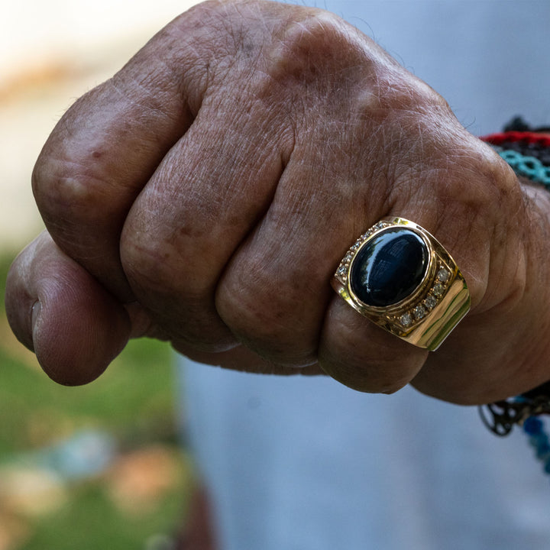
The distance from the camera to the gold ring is 20.5 centimetres.
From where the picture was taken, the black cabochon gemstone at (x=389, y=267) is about 20.5 centimetres away.
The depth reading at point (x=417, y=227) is 20.8 centimetres.
